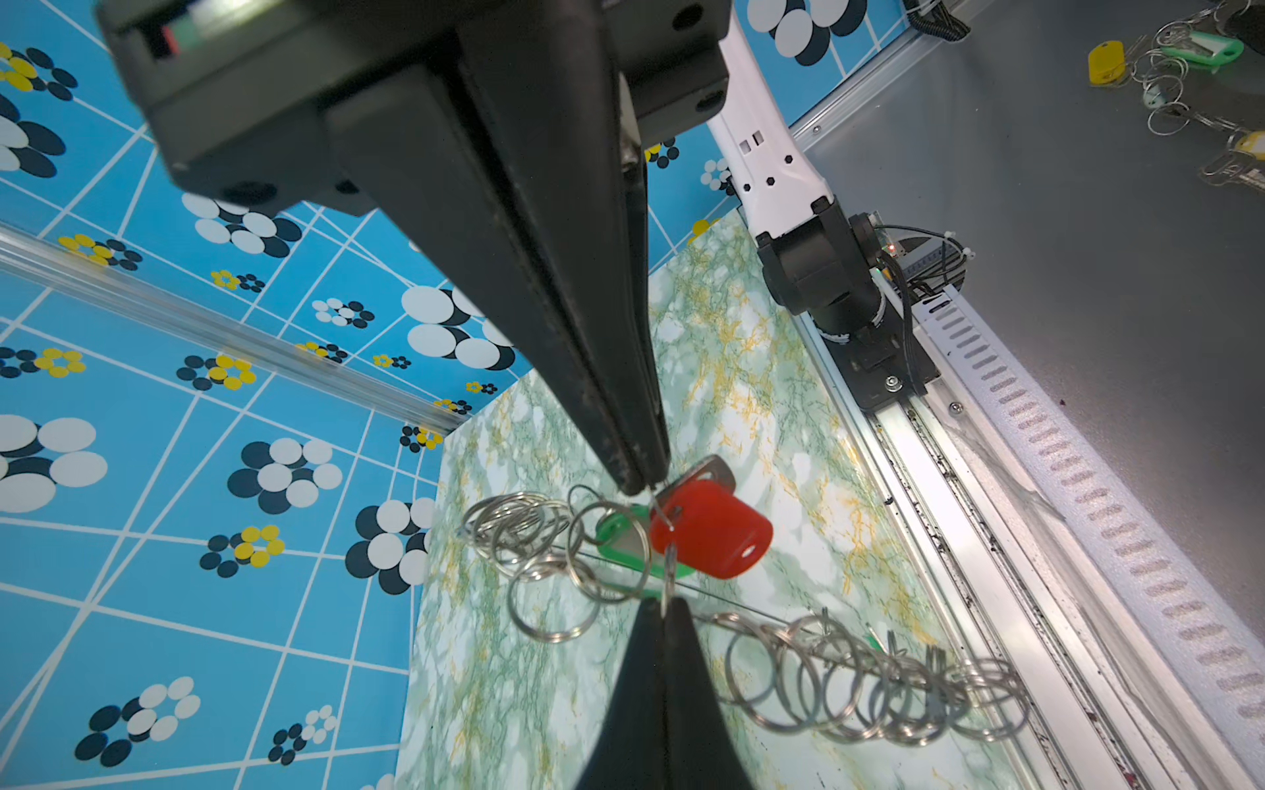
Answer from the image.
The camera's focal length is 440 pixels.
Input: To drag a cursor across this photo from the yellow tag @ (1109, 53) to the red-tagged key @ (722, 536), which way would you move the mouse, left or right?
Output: left
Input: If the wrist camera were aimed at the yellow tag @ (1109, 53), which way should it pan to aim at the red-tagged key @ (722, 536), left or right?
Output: left
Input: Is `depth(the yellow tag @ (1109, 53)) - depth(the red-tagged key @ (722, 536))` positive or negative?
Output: positive
